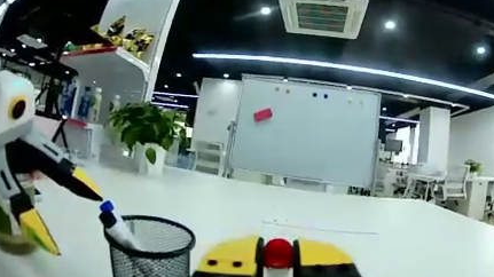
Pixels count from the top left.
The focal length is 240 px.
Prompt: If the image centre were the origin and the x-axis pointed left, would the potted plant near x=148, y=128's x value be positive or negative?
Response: Positive

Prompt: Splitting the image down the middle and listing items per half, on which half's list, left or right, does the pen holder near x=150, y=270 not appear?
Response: Right

